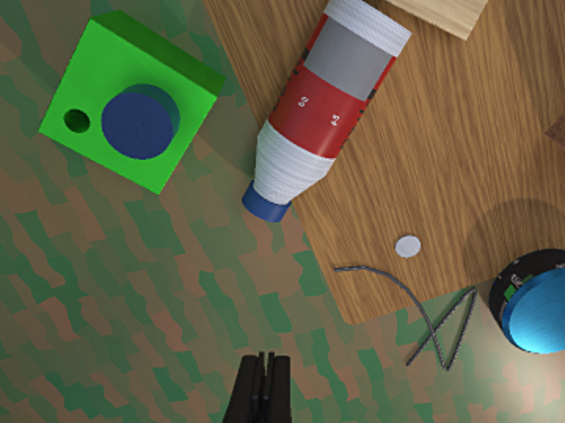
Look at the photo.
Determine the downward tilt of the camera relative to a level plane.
63°.

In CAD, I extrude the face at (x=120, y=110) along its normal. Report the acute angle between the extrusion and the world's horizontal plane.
90°.

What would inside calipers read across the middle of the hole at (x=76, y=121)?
0.5 in.

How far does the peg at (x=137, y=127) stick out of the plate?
0.8 in.

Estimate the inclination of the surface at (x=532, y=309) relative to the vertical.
90°.

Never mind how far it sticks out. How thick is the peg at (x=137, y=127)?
1.4 in.

